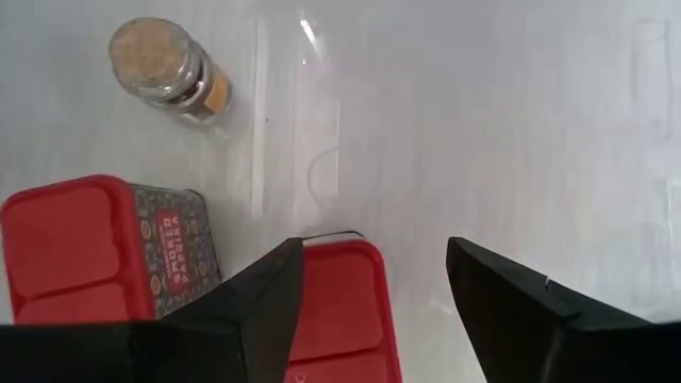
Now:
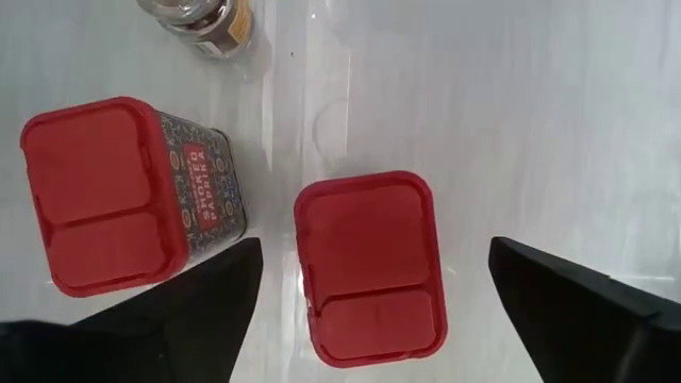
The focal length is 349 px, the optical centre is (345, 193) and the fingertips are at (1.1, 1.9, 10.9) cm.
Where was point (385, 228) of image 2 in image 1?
[340, 294]
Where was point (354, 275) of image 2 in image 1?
[311, 339]
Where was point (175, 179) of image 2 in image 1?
[145, 248]
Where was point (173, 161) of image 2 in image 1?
[145, 230]
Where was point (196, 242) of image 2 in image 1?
[165, 307]
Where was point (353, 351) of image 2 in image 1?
out of view
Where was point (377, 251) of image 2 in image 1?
[332, 316]
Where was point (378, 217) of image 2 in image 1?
[333, 284]
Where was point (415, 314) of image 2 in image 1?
[366, 377]
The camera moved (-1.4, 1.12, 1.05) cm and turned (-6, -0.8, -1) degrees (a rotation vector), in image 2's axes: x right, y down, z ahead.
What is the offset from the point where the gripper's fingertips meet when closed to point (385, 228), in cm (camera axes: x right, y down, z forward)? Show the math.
Same point in image 1: (340, 294)
Lens distortion: small
With the camera's turn undone = (340, 294) rotated by (6, 0.8, 1) degrees = (344, 255)
Disparity in x = 344 - 385 = -41 px
Pixels from centre = 344 - 345 = -1 px
Depth = (focal length * move right - pixels from centre * move ahead) / disparity = (349 * (-1.4) - (-1) * 1.05) / (-41) = (-488.6 - (-1.05)) / (-41) = -487.55 / (-41) = 11.9 cm
Right of the camera = (x - centre x) * depth / focal length = (385 - 345) * 11.9 / 349 = 1.4 cm
Down from the camera = (y - centre y) * depth / focal length = (228 - 193) * 11.9 / 349 = 1.2 cm
Offset = (right, down, depth) - fingertips = (1.4, 1.2, 11.9) - (1.1, 1.9, 10.9) = (0.3, -0.7, 1.0) cm
Between the fingers? maybe
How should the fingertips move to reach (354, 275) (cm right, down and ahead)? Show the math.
Same point in image 1: (311, 339)
Lens distortion: small
With the camera's turn undone = (311, 339) rotated by (6, 0.8, 1) degrees = (315, 297)
Disparity in x = 315 - 354 = -39 px
Pixels from centre = 315 - 345 = -30 px
Depth = (focal length * move right - pixels from centre * move ahead) / disparity = (349 * (-1.4) - (-30) * 1.05) / (-39) = (-488.6 - (-31.5)) / (-39) = -457.1 / (-39) = 11.7 cm
Right of the camera = (x - centre x) * depth / focal length = (354 - 345) * 11.7 / 349 = 0.3 cm
Down from the camera = (y - centre y) * depth / focal length = (275 - 193) * 11.7 / 349 = 2.7 cm
Offset = (right, down, depth) - fingertips = (0.3, 2.7, 11.7) - (1.1, 1.9, 10.9) = (-0.8, 0.8, 0.8) cm
Between the fingers? maybe
